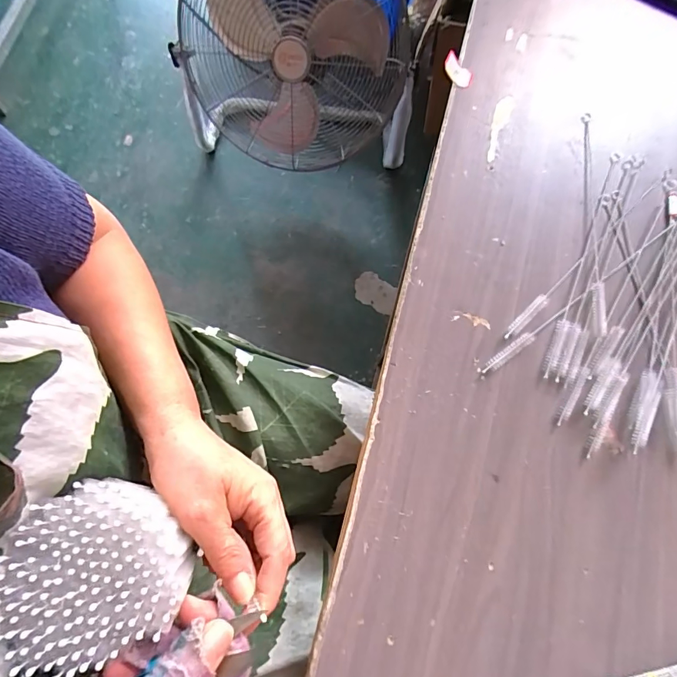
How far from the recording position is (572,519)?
319 millimetres

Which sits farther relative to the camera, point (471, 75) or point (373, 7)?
point (373, 7)

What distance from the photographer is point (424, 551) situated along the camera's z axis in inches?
12.29

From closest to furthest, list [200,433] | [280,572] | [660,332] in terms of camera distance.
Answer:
[280,572], [200,433], [660,332]

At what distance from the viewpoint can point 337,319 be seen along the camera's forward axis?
1039mm

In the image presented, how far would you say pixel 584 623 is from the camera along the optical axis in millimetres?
300

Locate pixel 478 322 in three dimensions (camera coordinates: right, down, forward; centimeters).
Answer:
(12.1, -1.4, 35.5)

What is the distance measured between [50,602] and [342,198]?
3.370ft

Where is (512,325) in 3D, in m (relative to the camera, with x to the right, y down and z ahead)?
(0.148, -0.011, 0.348)

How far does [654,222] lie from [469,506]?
12.06 inches

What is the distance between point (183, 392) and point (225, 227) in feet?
2.862

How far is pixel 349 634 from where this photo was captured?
0.297 m

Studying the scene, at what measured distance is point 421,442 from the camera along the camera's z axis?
33.2 cm

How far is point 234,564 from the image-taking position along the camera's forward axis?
0.240 m

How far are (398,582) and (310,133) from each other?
0.998 m

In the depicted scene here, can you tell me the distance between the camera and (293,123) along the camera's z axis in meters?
1.015

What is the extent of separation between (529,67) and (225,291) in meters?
0.798

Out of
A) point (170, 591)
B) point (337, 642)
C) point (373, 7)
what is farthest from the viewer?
point (373, 7)

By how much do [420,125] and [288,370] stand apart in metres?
0.818

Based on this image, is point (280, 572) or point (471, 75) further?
point (471, 75)

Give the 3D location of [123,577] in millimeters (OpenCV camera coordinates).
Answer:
(-108, 120, 205)

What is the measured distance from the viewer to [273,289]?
3.463 ft
